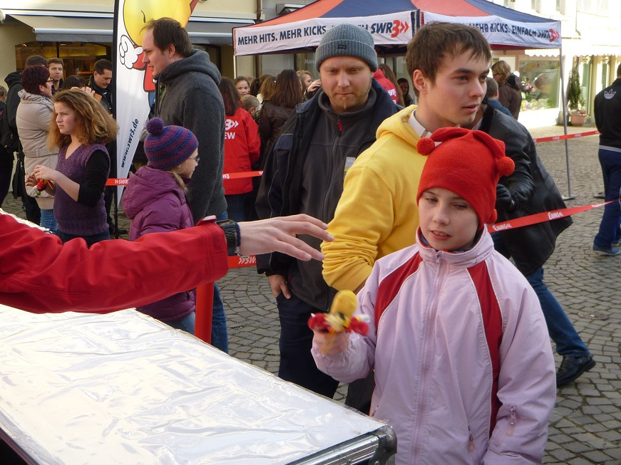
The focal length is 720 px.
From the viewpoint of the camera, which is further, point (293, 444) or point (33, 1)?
point (33, 1)

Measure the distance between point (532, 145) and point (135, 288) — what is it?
9.19 ft

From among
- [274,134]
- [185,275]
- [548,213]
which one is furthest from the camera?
[274,134]

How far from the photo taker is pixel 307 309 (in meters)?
2.99

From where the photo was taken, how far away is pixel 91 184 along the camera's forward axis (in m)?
4.56

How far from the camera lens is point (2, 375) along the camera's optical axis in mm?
1994

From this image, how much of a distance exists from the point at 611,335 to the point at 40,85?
522cm

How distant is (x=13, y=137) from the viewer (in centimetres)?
766

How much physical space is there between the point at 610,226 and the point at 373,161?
19.5 feet

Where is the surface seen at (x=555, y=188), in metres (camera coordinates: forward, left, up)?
(3.97, -1.34, 0.24)

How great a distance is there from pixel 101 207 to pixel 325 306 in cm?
246

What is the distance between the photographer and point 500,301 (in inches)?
77.8

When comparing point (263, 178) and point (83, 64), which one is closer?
point (263, 178)

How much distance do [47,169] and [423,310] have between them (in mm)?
3185

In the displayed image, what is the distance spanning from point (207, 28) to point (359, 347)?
14001 mm

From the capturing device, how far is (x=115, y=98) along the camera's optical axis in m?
6.68

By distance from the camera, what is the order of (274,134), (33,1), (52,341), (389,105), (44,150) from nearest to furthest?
1. (52,341)
2. (389,105)
3. (44,150)
4. (274,134)
5. (33,1)

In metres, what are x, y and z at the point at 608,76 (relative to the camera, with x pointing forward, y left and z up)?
(31.85, -13.07, 6.85)

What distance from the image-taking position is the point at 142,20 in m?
6.72

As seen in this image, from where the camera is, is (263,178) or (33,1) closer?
(263,178)

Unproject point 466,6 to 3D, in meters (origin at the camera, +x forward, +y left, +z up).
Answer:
(8.78, -1.90, 2.75)

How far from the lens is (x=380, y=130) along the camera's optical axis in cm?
255

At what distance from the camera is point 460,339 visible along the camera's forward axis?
198 centimetres
